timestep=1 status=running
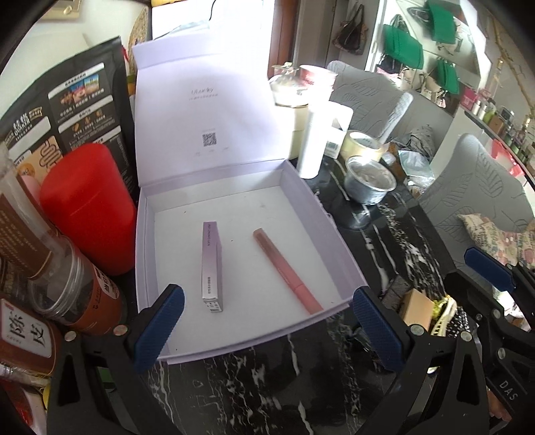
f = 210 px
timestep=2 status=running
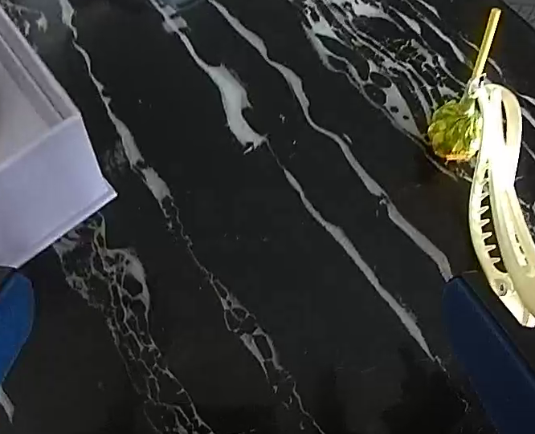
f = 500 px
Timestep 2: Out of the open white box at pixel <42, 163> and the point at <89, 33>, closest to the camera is the open white box at pixel <42, 163>.
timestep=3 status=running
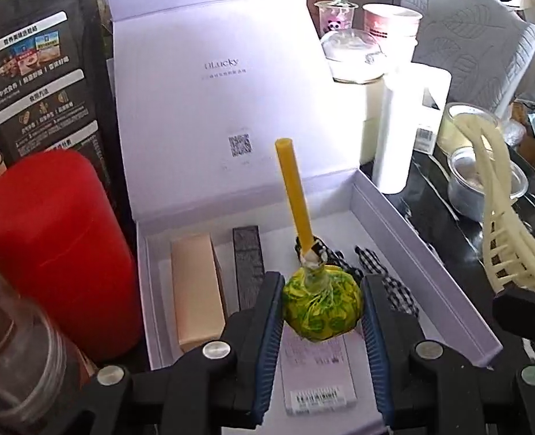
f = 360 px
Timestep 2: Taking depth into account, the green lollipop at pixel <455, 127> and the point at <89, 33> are 0.195 m apart.
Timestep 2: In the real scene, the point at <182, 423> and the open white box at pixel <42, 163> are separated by 0.105 m, point to point.
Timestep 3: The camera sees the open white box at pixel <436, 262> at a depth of 0.252 m.
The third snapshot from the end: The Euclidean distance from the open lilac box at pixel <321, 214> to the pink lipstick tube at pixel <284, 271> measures 0.083 m.
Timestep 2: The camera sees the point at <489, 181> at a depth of 0.201 m.
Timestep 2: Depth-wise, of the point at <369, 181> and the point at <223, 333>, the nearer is the point at <223, 333>.
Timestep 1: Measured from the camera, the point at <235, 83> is 0.270 m away.
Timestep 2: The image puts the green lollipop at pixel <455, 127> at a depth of 0.205 m.
